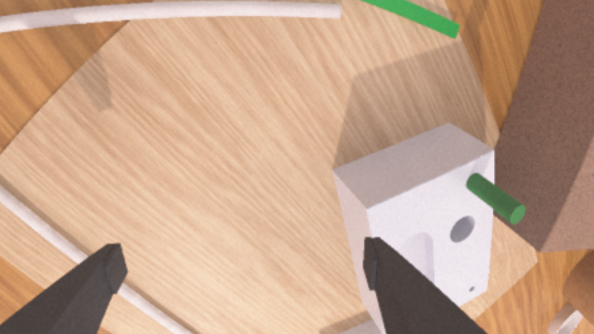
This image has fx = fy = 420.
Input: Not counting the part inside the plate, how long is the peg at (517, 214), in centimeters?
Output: 3.4
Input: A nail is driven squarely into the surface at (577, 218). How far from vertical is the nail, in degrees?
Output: 0
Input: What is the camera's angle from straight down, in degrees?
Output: 32
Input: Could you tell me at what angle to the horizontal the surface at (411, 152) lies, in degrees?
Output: 90
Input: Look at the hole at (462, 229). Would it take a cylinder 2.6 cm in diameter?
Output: No
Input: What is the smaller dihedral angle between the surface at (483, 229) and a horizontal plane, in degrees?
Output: 0
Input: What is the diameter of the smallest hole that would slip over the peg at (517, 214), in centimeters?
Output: 1.0
